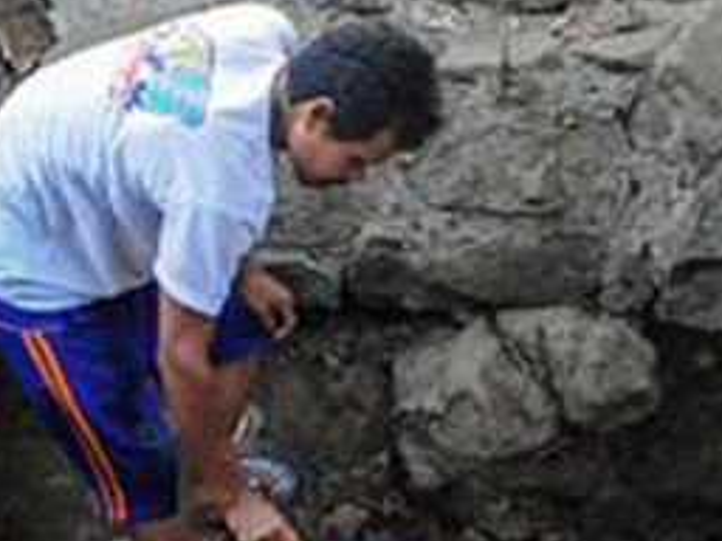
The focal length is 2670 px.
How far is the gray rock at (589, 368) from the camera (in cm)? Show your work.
Opposite edges: (508, 344), (653, 344)
Physical span: about 30.4 cm
Span in pixels = 653 - 508 = 145 px
Depth = focal length * physical span / span in pixels = 2670 * 30.4 / 145 = 559.8 cm
